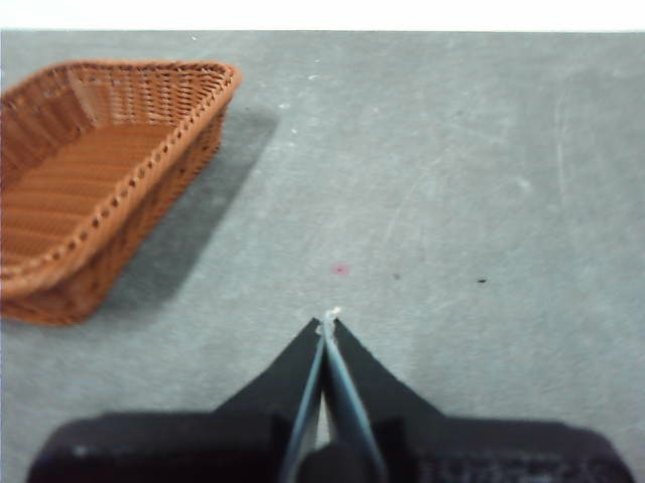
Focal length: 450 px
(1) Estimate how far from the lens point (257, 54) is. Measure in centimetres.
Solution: 62.5
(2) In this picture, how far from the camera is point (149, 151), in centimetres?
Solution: 41.3
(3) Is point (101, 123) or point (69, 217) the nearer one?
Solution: point (69, 217)
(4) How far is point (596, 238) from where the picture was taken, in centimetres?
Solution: 31.0
